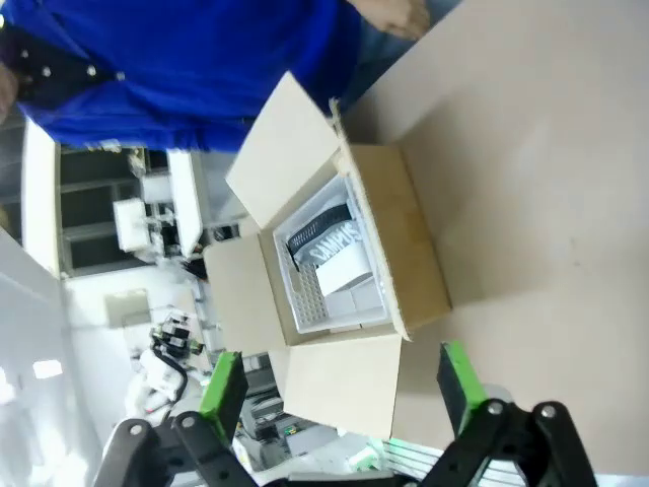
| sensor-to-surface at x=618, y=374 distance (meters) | 0.277 |
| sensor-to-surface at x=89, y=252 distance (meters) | 4.739 |
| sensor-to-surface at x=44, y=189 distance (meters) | 4.292 |
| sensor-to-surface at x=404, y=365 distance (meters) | 0.576 |
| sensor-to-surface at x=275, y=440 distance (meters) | 2.197 |
